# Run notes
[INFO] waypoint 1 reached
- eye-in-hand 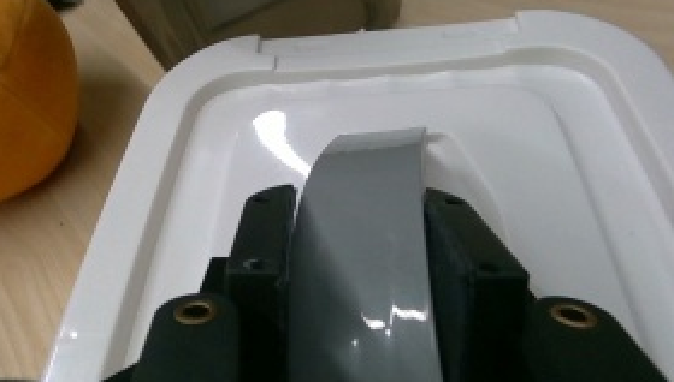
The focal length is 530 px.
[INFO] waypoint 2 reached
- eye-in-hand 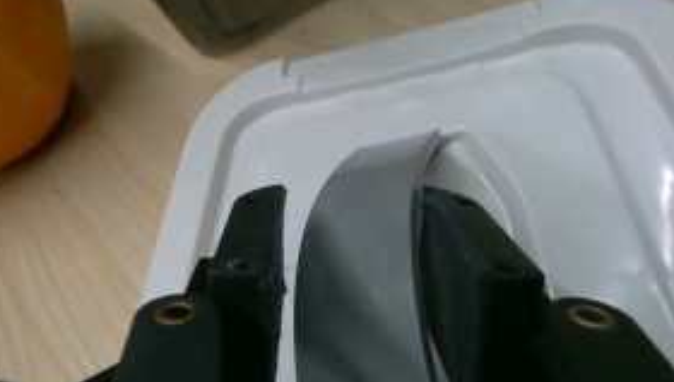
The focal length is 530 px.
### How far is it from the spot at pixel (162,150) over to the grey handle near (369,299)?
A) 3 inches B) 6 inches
B)

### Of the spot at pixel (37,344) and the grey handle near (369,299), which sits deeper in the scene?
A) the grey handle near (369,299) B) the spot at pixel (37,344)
B)

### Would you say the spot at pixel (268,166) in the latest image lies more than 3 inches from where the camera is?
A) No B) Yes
B)

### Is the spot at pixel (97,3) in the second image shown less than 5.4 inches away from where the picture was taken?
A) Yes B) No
B)

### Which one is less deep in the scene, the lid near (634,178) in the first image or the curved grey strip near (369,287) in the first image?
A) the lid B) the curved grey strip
B)

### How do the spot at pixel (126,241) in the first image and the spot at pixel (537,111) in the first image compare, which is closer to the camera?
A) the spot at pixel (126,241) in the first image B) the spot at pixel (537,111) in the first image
A)

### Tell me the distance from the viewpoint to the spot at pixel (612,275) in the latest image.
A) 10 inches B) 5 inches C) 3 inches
B)

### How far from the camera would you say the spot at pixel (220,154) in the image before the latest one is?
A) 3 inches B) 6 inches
B)

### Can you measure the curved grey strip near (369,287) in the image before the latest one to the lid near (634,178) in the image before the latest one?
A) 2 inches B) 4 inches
B)

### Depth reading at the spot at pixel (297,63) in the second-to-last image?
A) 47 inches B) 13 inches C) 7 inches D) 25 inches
C)

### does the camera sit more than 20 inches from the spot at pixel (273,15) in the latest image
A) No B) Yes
A)

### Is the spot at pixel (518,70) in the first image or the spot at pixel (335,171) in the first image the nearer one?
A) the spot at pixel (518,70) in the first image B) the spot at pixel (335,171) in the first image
B)

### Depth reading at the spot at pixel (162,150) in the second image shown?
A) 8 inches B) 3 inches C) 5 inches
A)

